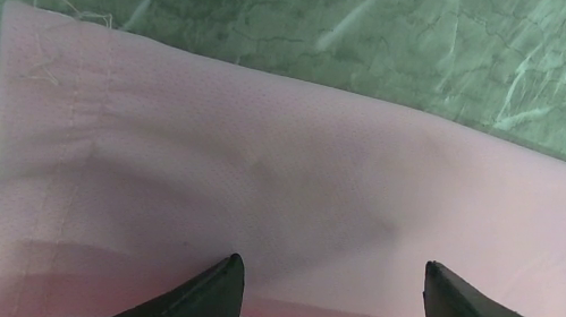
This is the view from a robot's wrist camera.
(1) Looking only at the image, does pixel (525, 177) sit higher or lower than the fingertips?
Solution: Higher.
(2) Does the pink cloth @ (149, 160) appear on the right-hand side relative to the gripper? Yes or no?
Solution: No.
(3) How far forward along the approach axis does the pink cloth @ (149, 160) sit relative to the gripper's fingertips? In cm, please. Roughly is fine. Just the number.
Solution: 1
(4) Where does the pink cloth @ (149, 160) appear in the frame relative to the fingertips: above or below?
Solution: Above.
